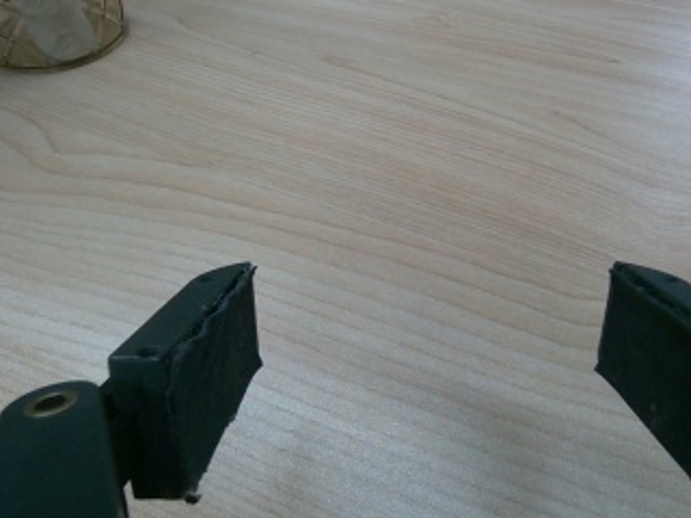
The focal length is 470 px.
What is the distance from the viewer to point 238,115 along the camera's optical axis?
0.21m

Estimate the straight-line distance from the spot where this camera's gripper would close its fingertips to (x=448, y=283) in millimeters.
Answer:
48

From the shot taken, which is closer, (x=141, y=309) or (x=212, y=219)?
(x=141, y=309)

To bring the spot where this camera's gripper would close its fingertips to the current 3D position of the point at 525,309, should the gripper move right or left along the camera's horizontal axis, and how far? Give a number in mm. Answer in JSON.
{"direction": "right", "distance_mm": 40}

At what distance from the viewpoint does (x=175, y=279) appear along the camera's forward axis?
163 millimetres

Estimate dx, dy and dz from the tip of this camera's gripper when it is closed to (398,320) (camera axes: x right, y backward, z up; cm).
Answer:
(-0.2, -3.8, -1.3)

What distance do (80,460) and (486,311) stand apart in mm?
122

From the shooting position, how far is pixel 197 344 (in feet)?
0.23

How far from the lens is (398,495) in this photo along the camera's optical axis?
0.12m

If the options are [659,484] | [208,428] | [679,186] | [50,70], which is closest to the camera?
[208,428]

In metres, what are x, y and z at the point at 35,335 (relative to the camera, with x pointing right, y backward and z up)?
(-0.095, -0.153, -0.024)

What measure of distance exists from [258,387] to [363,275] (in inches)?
1.95

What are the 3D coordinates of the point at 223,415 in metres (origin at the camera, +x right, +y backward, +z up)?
(-0.020, -0.081, -0.026)

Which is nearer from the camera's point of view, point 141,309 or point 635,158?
point 141,309

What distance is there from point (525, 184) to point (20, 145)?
0.687 ft

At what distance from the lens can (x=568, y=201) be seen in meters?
0.17

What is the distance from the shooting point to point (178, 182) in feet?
0.62

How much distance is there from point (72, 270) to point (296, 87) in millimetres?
125

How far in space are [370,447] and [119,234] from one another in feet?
0.38

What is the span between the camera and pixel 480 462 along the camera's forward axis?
4.81 inches

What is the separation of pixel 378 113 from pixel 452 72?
49mm

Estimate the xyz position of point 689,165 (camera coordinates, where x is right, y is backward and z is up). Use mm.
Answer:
(145, -184, 40)

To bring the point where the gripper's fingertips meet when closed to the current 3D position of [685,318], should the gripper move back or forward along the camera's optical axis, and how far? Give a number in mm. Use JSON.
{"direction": "back", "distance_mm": 42}

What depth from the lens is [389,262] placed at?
0.16 m

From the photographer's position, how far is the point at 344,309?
15.2 cm

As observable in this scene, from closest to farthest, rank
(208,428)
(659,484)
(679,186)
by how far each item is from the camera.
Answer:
1. (208,428)
2. (659,484)
3. (679,186)
